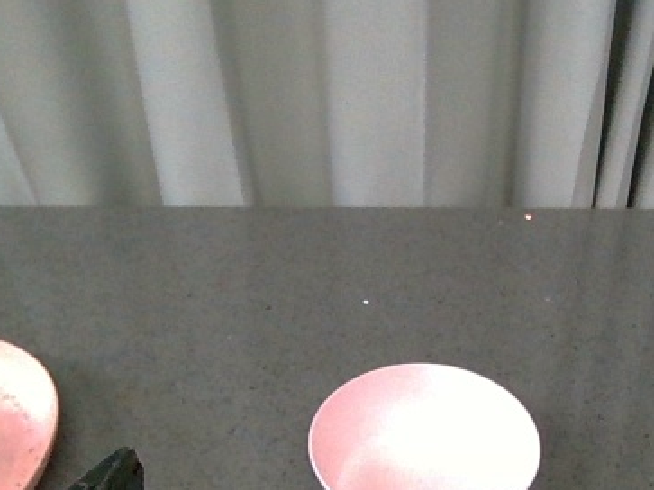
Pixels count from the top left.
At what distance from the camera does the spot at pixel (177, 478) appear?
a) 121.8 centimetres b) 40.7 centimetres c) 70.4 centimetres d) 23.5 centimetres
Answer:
b
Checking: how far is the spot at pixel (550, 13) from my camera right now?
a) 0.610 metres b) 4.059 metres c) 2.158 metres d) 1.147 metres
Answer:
a
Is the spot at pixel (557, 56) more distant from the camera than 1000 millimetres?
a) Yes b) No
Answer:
b
